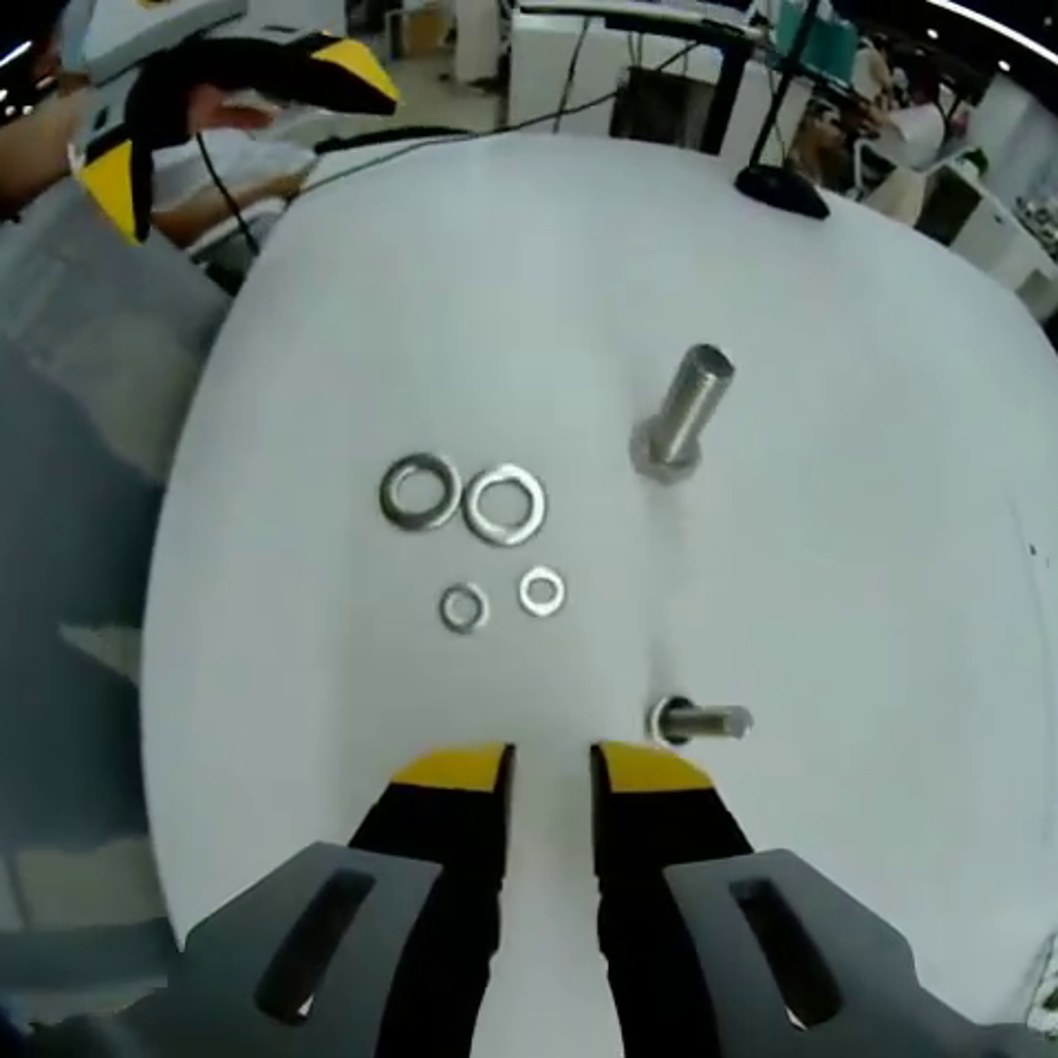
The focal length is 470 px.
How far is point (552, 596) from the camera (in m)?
0.18
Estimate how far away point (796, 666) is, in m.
0.17
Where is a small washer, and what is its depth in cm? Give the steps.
Position in the image: (499, 534)
Edges: (463, 504), (545, 504)
Span in the image = 545 − 463 = 82 px
True span ≈ 3.4 cm
Distance from the camera = focal length × true span ÷ span in the image = 470 × 3.4 ÷ 82 = 19.5 cm
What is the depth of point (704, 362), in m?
0.15
